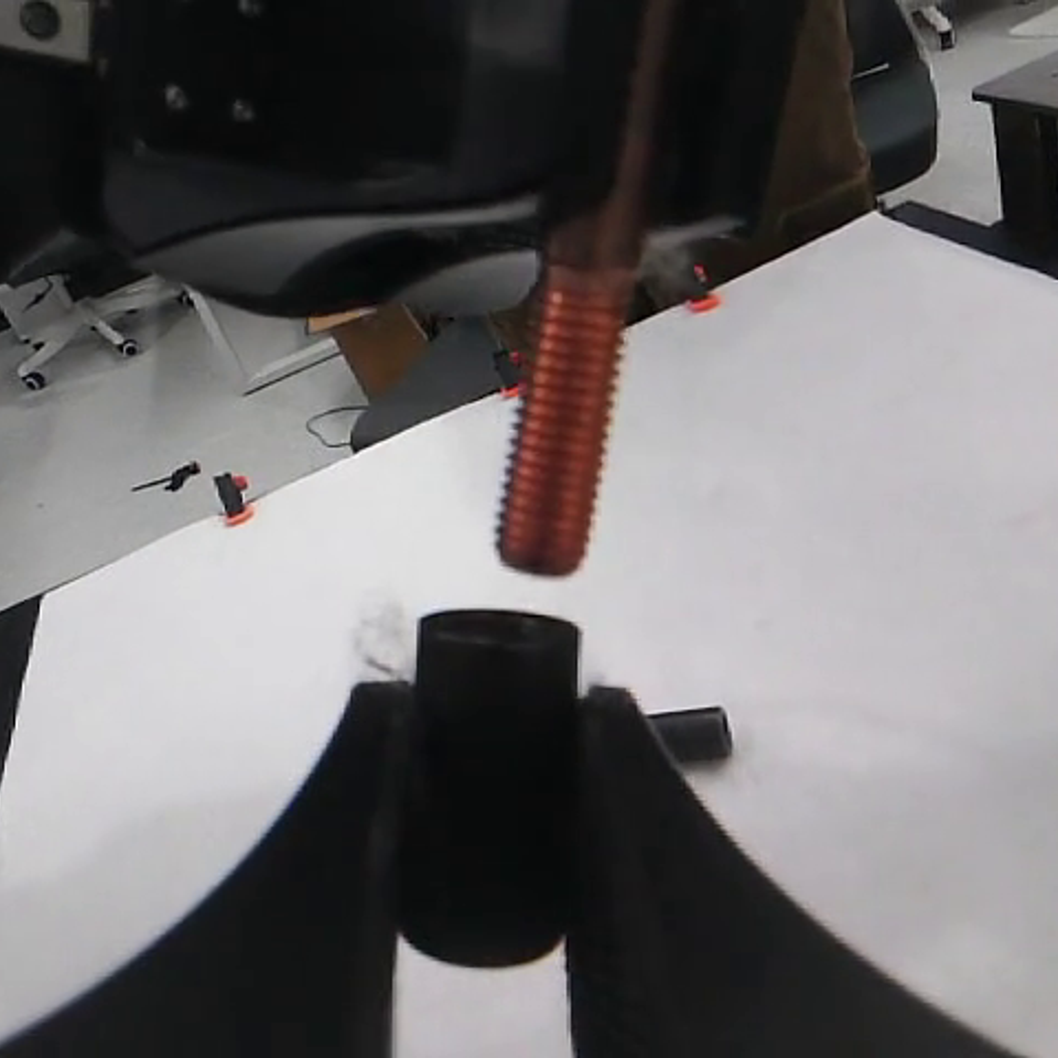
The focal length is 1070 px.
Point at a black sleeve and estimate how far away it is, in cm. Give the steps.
Location: (494, 827)
Opposite edges: (484, 968), (493, 611)
Size in pixels = √((493 - 484)² + (968 - 611)²) = 357 px
True size ≈ 3.6 cm
Depth = focal length · true size / size in pixels = 1070 · 3.6 / 357 = 10.8 cm
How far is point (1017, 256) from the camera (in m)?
0.626
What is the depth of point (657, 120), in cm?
8.6
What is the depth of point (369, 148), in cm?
10.2
